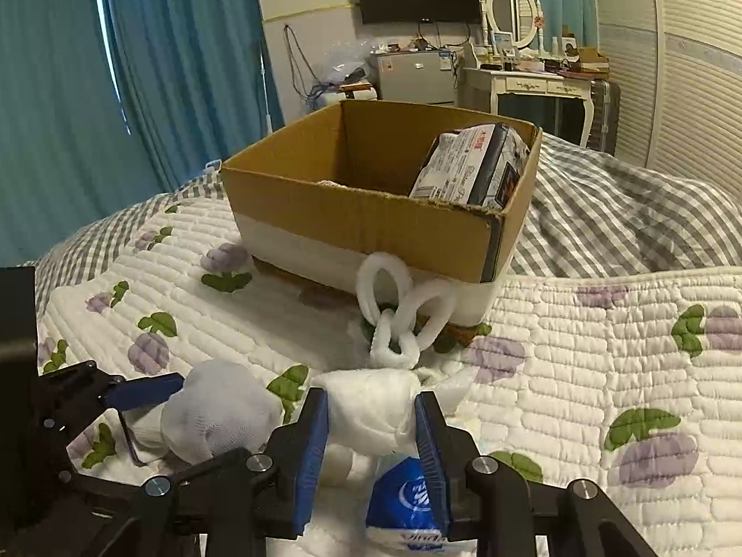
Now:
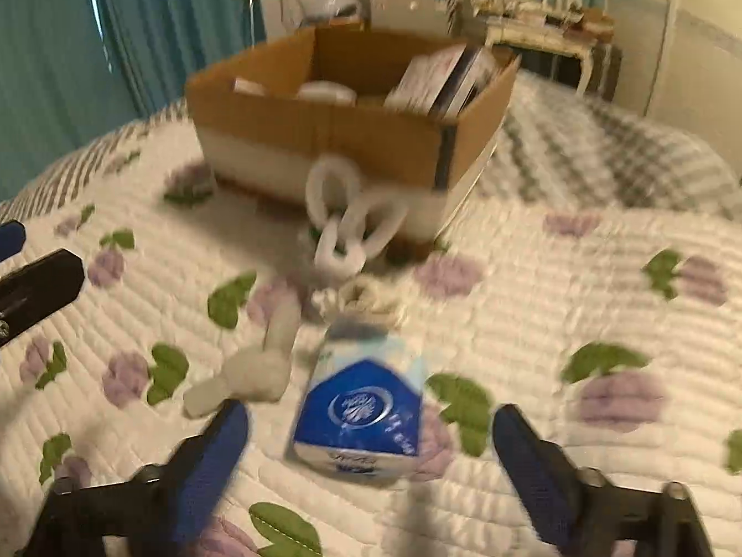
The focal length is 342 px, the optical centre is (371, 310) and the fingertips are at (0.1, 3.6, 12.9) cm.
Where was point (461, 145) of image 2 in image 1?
[505, 235]
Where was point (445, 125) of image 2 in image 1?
[493, 220]
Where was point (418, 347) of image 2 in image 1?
[474, 429]
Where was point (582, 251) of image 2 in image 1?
[614, 320]
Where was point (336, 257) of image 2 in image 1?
[392, 355]
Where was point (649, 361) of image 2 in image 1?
[682, 419]
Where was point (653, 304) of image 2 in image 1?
[682, 363]
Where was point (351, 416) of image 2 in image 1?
[421, 500]
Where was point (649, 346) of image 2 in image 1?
[681, 403]
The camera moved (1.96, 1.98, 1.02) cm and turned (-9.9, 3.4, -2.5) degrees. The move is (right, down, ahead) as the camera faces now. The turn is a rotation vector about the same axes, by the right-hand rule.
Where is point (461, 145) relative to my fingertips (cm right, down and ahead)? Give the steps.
Same point in image 1: (505, 235)
Lens distortion: too large to triangulate
Estimated depth ≈ 16.2 cm
Right of the camera ≈ 4.8 cm
Down from the camera ≈ -8.7 cm
From the fingertips = (right, down, depth) - fingertips = (4.8, -8.7, 16.2) - (0.1, 3.6, 12.9) = (4.7, -12.3, 3.3) cm
Would the fingertips close on that exact spot? no
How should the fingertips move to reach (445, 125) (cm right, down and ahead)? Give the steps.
Same point in image 1: (493, 220)
Lens distortion: too large to triangulate
Estimated depth ≈ 14.1 cm
Right of the camera ≈ 3.5 cm
Down from the camera ≈ -8.7 cm
From the fingertips = (right, down, depth) - fingertips = (3.5, -8.7, 14.1) - (0.1, 3.6, 12.9) = (3.4, -12.3, 1.2) cm
Would the fingertips close on that exact spot? no
